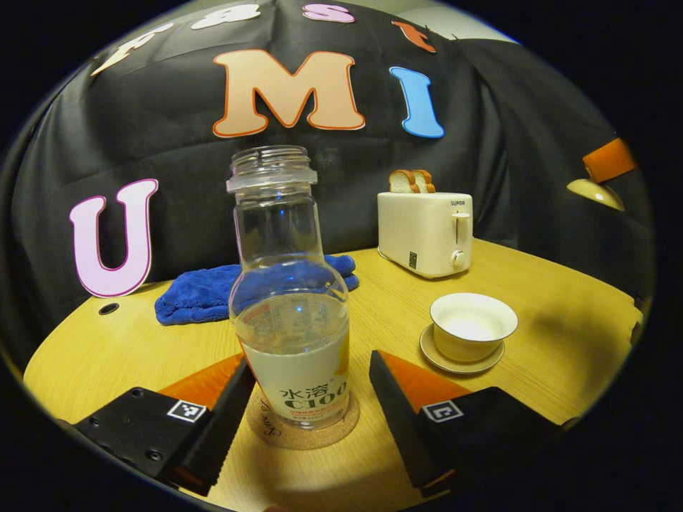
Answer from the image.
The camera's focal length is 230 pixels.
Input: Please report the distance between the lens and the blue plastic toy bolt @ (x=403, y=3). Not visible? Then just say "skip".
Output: skip
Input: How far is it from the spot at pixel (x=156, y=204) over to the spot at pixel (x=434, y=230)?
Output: approx. 53.7 cm
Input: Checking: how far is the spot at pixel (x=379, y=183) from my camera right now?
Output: approx. 53.7 cm
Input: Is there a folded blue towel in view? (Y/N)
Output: Y
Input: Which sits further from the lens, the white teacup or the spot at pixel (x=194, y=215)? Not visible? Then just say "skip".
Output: the spot at pixel (x=194, y=215)
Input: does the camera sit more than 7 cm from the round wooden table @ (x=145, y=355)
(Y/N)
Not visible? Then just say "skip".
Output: Y
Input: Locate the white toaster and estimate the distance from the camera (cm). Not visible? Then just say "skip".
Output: (x=425, y=231), 34.7 cm
